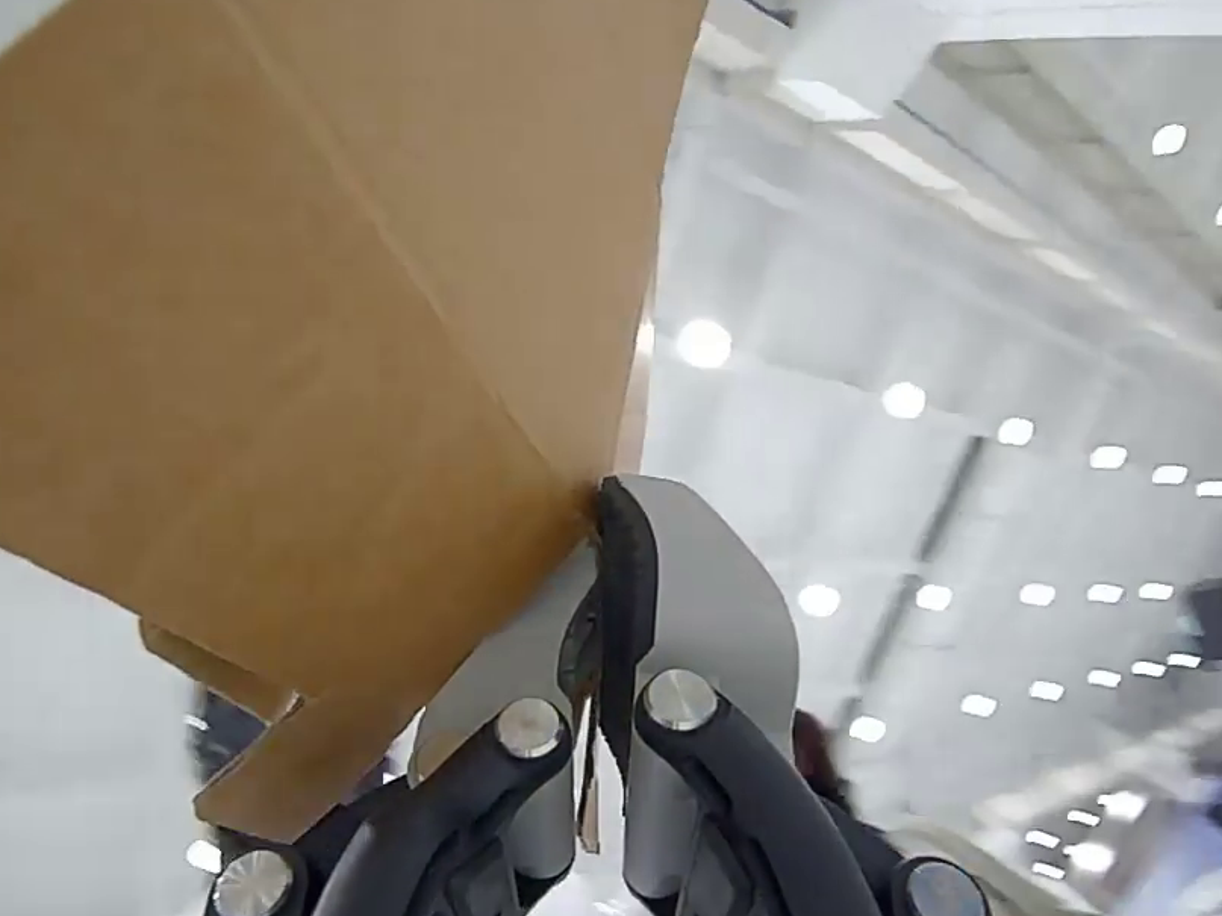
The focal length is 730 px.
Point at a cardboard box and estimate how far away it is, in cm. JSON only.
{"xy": [247, 305], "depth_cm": 7.1}
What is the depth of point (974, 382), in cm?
461.6
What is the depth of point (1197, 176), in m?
3.979
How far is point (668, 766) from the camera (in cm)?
8.1
